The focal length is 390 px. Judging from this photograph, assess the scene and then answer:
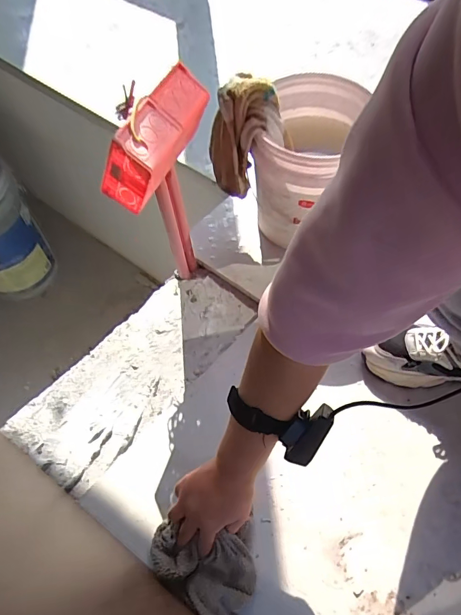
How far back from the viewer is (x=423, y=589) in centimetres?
41.8

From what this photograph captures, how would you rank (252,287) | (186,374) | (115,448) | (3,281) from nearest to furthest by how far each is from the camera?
1. (115,448)
2. (186,374)
3. (252,287)
4. (3,281)

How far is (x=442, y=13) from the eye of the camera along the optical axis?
220mm

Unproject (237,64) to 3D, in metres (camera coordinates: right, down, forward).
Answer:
(0.054, -0.949, 2.054)

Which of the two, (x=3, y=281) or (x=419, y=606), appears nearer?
(x=419, y=606)

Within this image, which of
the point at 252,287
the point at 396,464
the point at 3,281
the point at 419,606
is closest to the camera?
the point at 419,606

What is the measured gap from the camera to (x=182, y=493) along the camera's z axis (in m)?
0.45

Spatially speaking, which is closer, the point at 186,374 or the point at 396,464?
the point at 396,464

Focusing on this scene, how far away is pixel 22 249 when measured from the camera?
1509mm

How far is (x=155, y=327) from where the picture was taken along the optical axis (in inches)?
29.02

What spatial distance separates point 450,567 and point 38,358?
140.2cm

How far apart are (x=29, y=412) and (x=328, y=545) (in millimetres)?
515

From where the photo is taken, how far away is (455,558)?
0.44 metres

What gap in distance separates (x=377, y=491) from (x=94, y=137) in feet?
3.71

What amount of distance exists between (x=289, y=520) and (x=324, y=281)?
1.231ft

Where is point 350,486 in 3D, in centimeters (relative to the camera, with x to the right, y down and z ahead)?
(17.5, 26.1, 51.3)

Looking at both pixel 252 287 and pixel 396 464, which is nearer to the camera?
pixel 396 464

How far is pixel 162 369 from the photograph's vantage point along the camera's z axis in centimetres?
68.2

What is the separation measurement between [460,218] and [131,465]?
533 mm

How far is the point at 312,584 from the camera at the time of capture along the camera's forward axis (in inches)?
17.12

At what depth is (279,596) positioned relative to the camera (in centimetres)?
42.9

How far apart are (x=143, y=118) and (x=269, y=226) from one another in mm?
305

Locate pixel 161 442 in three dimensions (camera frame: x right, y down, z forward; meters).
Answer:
(-0.106, 0.214, 0.586)
